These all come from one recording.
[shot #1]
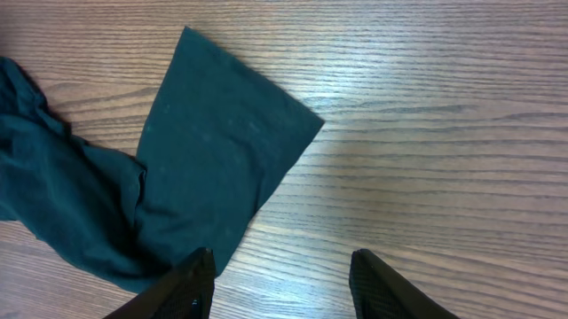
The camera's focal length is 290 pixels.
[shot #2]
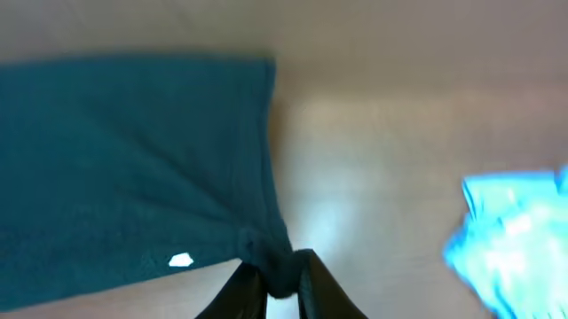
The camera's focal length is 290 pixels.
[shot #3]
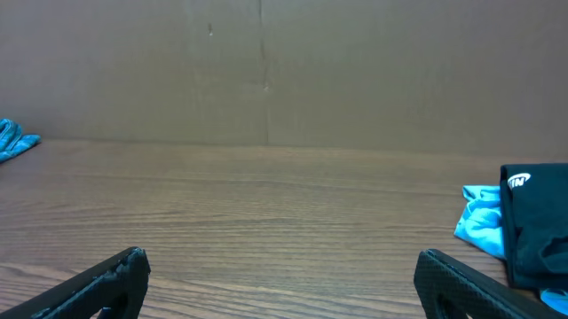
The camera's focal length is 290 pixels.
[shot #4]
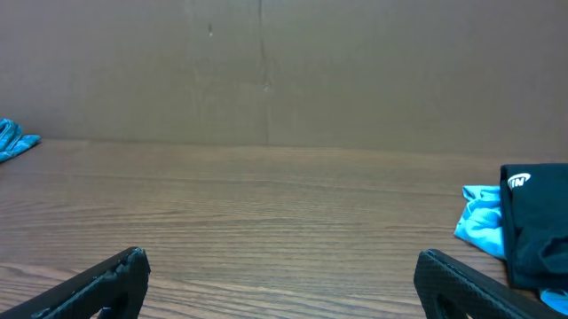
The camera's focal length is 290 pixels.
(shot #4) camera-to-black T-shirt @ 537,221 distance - 296 millimeters
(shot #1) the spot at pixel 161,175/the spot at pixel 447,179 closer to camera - The spot at pixel 447,179
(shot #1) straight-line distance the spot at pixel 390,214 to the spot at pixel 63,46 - 352 millimeters
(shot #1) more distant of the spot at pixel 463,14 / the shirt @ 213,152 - The shirt @ 213,152
